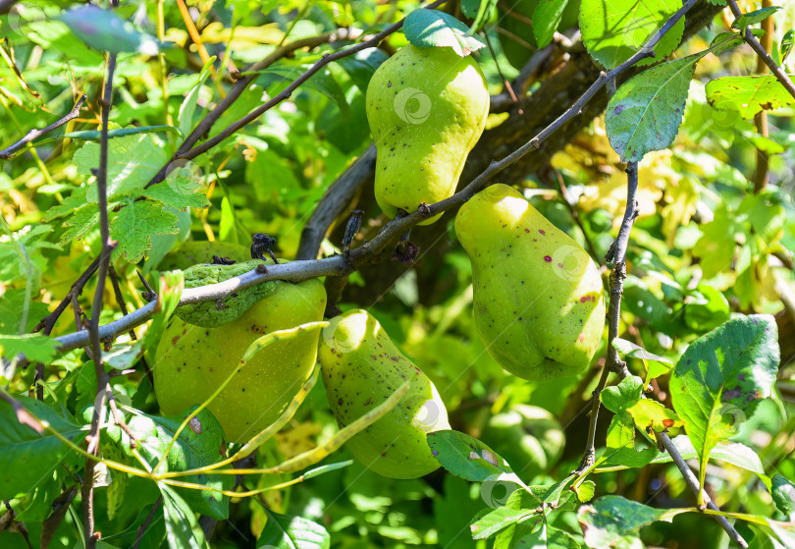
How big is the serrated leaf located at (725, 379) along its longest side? It's about 2.3 inches long.
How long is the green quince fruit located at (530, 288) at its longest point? About 3.0 inches, I think.
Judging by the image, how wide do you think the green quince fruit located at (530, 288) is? I'd say 1.8 inches.
